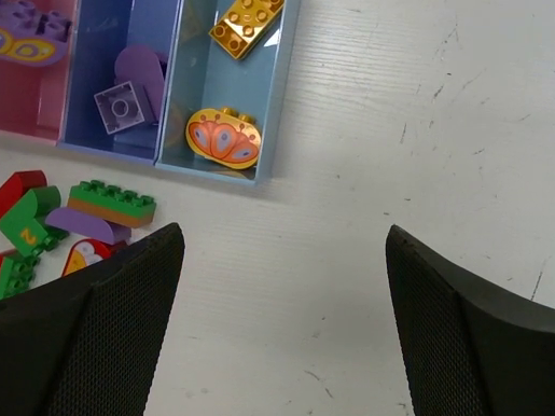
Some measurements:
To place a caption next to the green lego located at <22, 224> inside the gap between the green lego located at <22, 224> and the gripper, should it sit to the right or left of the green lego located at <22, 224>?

right

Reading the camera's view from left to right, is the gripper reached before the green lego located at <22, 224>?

no

